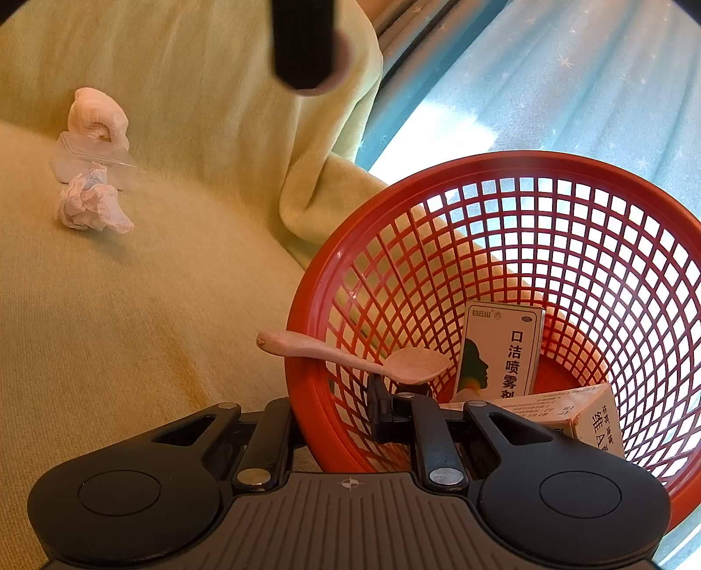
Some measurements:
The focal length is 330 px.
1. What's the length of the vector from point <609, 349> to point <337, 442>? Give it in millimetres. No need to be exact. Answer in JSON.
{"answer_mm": 170}
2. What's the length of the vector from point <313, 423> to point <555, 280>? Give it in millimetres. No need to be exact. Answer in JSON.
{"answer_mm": 158}
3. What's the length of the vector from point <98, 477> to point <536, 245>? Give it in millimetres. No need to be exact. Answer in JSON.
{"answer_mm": 205}
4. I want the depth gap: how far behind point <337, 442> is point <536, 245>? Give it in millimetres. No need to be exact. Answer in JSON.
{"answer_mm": 78}
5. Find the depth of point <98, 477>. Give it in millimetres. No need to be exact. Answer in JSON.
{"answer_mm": 44}
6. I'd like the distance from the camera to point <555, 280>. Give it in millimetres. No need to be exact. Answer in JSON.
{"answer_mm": 167}
